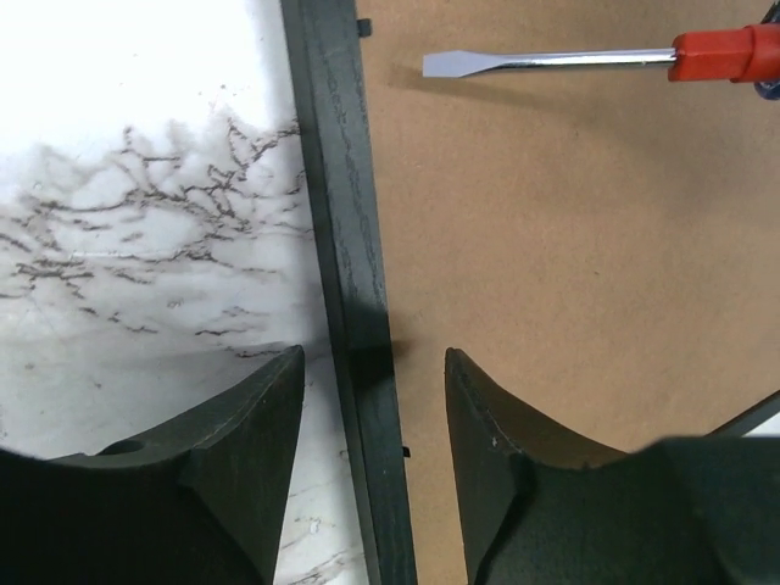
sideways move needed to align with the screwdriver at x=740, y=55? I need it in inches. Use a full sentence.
With respect to the gripper tips, the lateral displacement of the screwdriver at x=740, y=55 is 3 inches to the right.

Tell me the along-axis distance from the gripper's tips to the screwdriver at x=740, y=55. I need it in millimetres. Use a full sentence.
Along where the gripper points, the separation between its tips and the screwdriver at x=740, y=55 is 31 millimetres.

